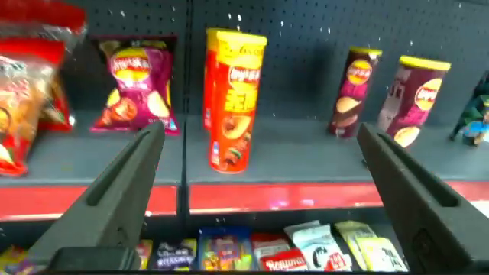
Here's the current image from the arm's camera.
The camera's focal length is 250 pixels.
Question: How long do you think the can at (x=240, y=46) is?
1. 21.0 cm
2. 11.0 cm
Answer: 1.

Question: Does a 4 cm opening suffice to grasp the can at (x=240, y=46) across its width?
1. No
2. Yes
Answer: 1.

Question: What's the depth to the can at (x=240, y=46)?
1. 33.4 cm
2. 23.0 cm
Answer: 1.

